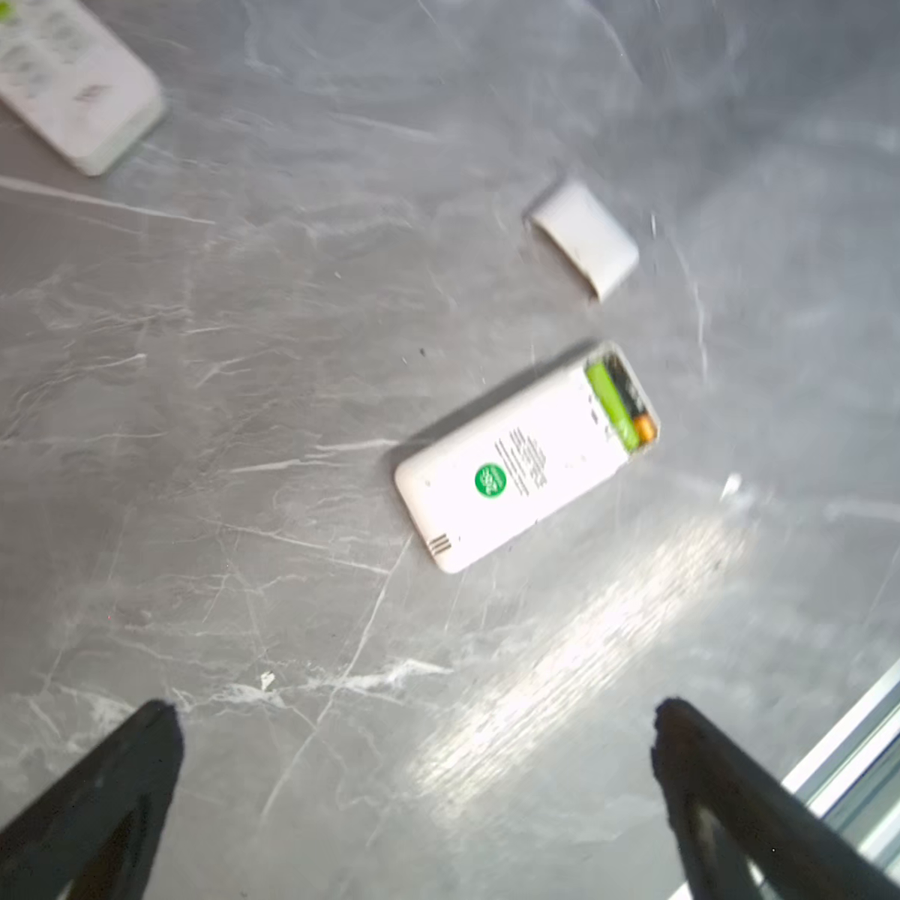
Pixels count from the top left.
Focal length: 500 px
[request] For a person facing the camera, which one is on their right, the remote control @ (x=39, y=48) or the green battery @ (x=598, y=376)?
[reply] the remote control
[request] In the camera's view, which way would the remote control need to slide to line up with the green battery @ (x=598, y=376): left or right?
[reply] right
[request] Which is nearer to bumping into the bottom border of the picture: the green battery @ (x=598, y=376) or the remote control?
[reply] the green battery
